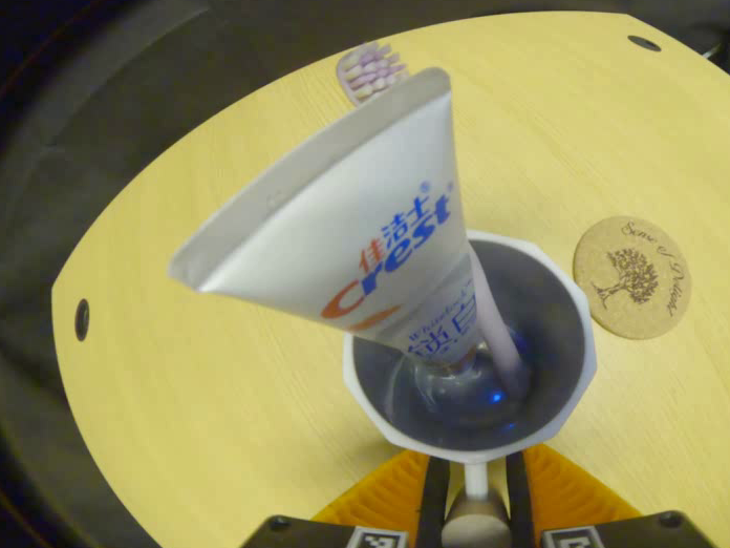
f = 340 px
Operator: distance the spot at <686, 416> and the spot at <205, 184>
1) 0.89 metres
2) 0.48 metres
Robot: 2
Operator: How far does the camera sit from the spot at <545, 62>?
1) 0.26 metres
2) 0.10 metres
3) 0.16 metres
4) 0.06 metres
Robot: 1
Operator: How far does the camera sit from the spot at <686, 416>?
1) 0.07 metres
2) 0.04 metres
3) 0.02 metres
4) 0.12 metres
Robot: 4
